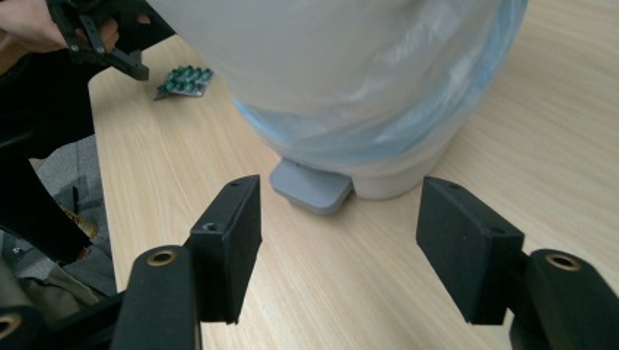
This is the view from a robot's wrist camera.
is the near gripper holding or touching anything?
No, its jaws are open with nothing between them.
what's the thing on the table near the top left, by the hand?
It's a blister pack of green capsules.
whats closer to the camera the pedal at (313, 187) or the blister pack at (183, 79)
the pedal
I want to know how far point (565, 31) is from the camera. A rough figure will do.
about 13 in
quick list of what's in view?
lined trash bin, pills, table, grippers, part of a person
